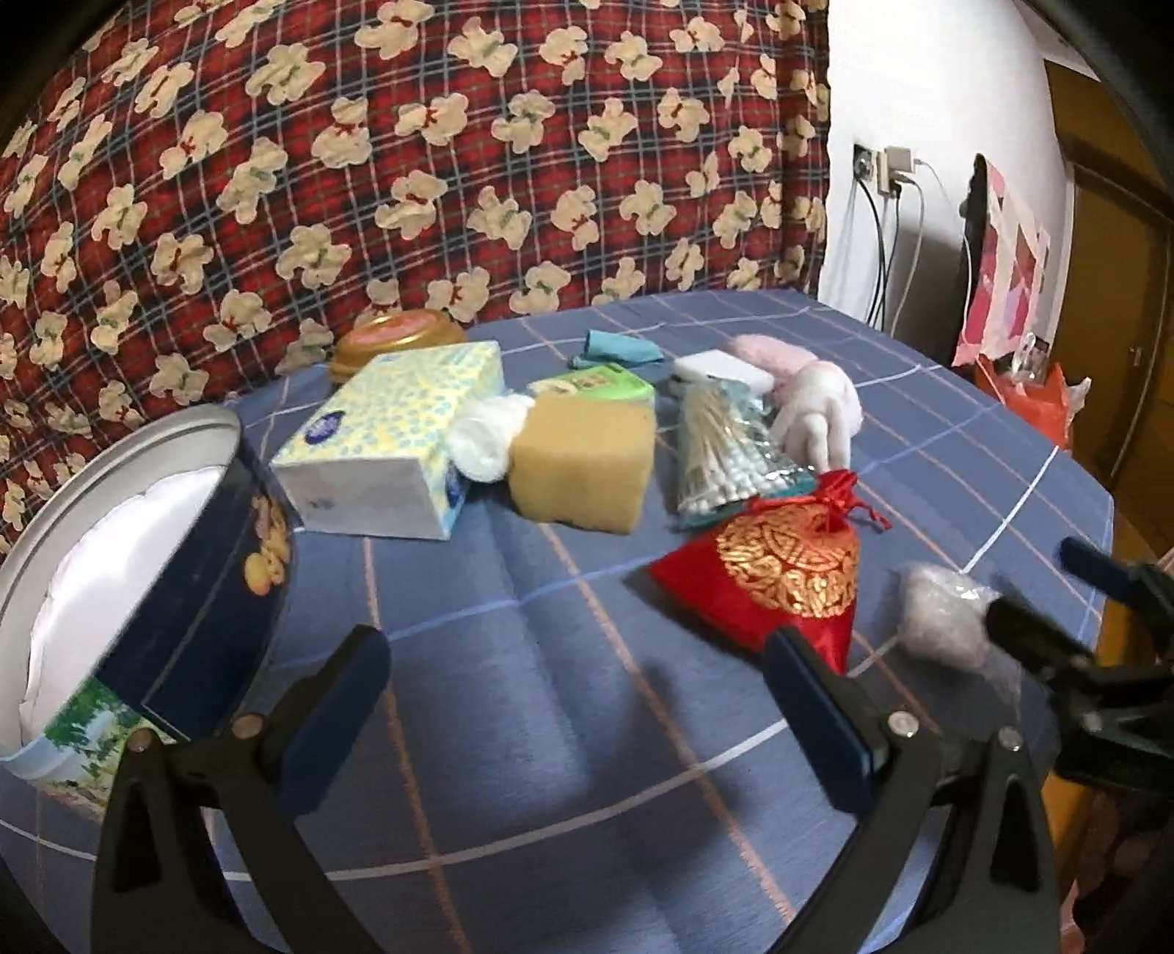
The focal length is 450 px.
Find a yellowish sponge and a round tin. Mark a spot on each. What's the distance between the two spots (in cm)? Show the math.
Yellowish sponge: pixel (580, 459), depth ≈ 19.7 cm
Round tin: pixel (230, 571), depth ≈ 14.0 cm
Difference across the image ≈ 14.9 cm
Depth difference = 19.7 - 14.0 = 5.7 cm
Straight-line distance = √(difference across the image² + depth difference²) = √(14.9² + 5.7²) = 16.0 cm
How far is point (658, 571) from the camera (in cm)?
16.7
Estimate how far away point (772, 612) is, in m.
0.142
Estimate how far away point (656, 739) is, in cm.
13.1
